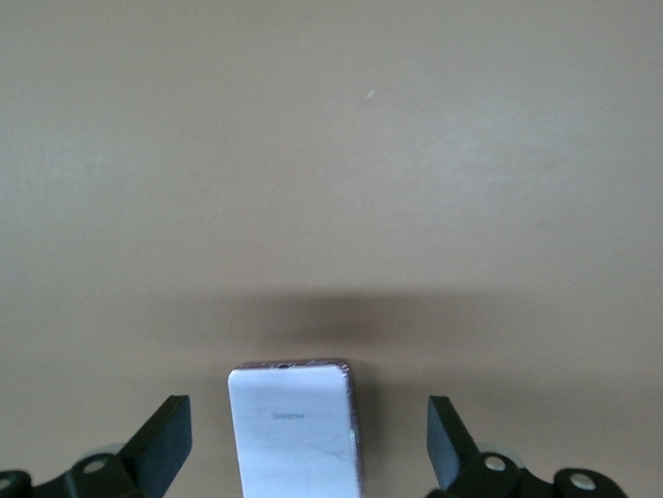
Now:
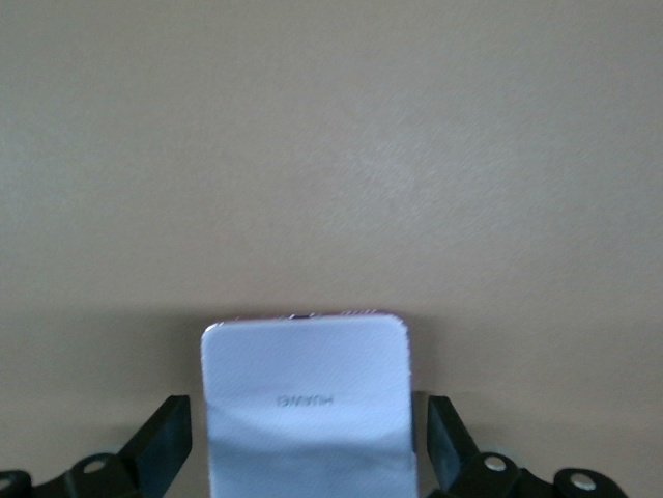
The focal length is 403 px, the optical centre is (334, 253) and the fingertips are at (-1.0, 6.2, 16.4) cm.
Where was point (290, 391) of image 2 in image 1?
[279, 410]
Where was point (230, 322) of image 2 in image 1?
[242, 369]
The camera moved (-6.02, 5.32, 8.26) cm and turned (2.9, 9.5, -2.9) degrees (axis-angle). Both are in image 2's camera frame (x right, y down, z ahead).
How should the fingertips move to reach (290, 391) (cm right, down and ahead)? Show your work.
Match in image 1: (279, 410)
Lens distortion: small
Corrected for the turn = (279, 410) rotated by (-2.9, -9.5, 2.9) degrees = (198, 436)
Shift in x = 198 − 290 = -92 px
Pixels from centre = 198 − 334 = -136 px
Depth = (focal length × move right − pixels from centre × move ahead) ÷ shift = (403 × (-6.02) − (-136) × 8.26) ÷ (-92) = (-2426.06 − (-1123.36)) ÷ (-92) = -1302.7 ÷ (-92) = 14.2 cm
Right of the camera = (x − centre x) × depth ÷ focal length = (290 − 334) × 14.2 ÷ 403 = -1.6 cm
Down from the camera = (y − centre y) × depth ÷ focal length = (391 − 253) × 14.2 ÷ 403 = 4.9 cm
Offset = (right, down, depth) − fingertips = (-1.6, 4.9, 14.2) − (-1.0, 6.2, 16.4) = (-0.6, -1.3, -2.2) cm
Would closing now pinch that exact spot? maybe
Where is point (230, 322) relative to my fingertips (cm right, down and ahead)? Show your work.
Match in image 1: (242, 369)
Lens distortion: small
Corrected for the turn = (242, 369) rotated by (-2.9, -9.5, 2.9) degrees = (159, 392)
Shift in x = 159 − 230 = -71 px
Pixels from centre = 159 − 334 = -175 px
Depth = (focal length × move right − pixels from centre × move ahead) ÷ shift = (403 × (-6.02) − (-175) × 8.26) ÷ (-71) = (-2426.06 − (-1445.5)) ÷ (-71) = -980.56 ÷ (-71) = 13.8 cm
Right of the camera = (x − centre x) × depth ÷ focal length = (230 − 334) × 13.8 ÷ 403 = -3.6 cm
Down from the camera = (y − centre y) × depth ÷ focal length = (322 − 253) × 13.8 ÷ 403 = 2.4 cm
Offset = (right, down, depth) − fingertips = (-3.6, 2.4, 13.8) − (-1.0, 6.2, 16.4) = (-2.6, -3.8, -2.6) cm
Would closing now pinch that exact spot? no
